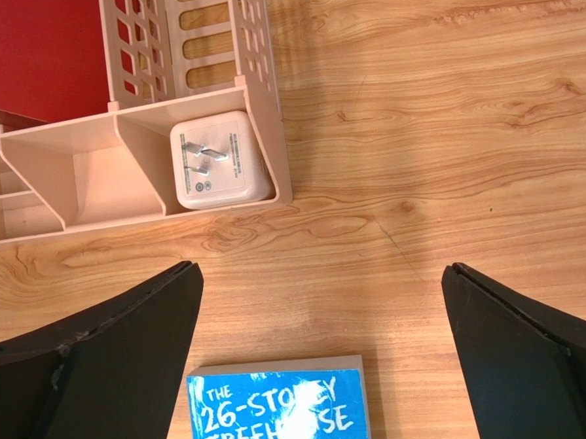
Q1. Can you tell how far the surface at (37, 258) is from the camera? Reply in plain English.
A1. The range from the camera to the surface at (37, 258) is 36.6 centimeters.

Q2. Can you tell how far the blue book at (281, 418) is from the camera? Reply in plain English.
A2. The range from the camera to the blue book at (281, 418) is 29.4 centimeters.

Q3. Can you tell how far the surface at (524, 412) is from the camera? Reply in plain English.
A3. The range from the camera to the surface at (524, 412) is 8.6 centimeters.

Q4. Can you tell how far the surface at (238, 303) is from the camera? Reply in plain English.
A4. The range from the camera to the surface at (238, 303) is 32.8 centimeters.

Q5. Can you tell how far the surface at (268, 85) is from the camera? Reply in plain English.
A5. The range from the camera to the surface at (268, 85) is 29.9 centimeters.

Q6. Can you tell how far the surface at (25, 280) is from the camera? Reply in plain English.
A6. The range from the camera to the surface at (25, 280) is 36.9 centimeters.

